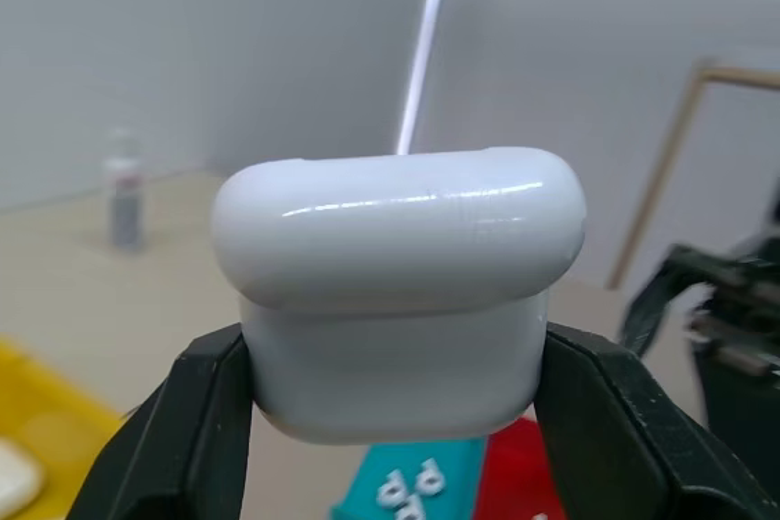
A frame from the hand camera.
To grasp the white case, what opening width is needed? In inches, please.
1.8
